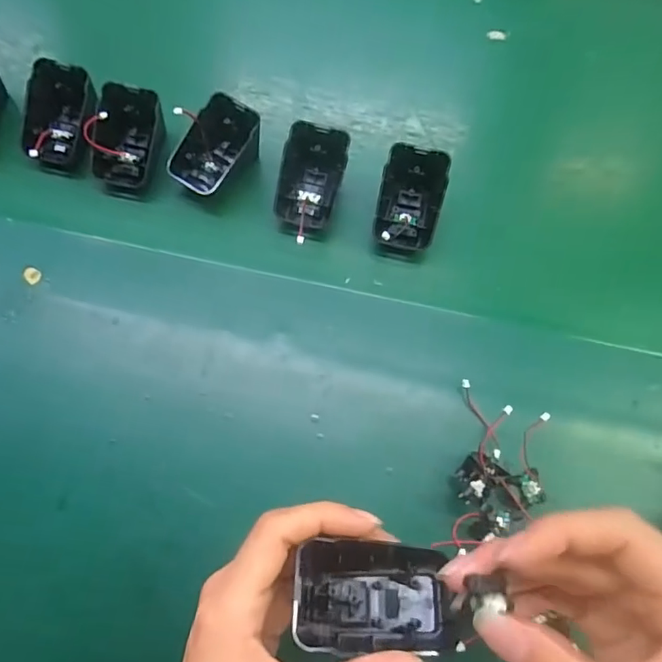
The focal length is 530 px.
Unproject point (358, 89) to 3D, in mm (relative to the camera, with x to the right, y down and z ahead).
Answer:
(23, -198, 457)

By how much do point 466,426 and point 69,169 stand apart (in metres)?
0.35

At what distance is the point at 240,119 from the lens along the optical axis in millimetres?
392

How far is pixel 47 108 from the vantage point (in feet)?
1.35

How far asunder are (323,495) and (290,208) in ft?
0.68

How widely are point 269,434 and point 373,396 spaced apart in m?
0.07

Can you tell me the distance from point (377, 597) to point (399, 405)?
13.2cm

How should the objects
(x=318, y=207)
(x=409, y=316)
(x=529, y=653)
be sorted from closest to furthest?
(x=529, y=653)
(x=409, y=316)
(x=318, y=207)

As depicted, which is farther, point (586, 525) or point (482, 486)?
point (482, 486)

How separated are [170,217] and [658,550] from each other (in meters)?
0.37

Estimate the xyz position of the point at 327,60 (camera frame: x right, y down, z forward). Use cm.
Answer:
(-0.3, -22.9, 47.3)

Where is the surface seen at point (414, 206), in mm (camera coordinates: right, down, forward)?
(62, -91, 400)

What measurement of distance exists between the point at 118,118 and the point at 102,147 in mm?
26

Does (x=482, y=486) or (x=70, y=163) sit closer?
(x=482, y=486)

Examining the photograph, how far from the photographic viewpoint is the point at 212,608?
20.5 cm

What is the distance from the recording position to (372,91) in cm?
45.5

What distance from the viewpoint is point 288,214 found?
0.40 metres

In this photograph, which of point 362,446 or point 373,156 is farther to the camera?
point 373,156

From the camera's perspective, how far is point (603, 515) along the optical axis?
0.18 meters

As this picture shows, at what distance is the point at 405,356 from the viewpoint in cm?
34.7

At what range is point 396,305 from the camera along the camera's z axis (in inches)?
13.81

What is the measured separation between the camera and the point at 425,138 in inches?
17.13

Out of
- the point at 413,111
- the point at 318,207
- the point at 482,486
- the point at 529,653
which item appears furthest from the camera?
the point at 413,111
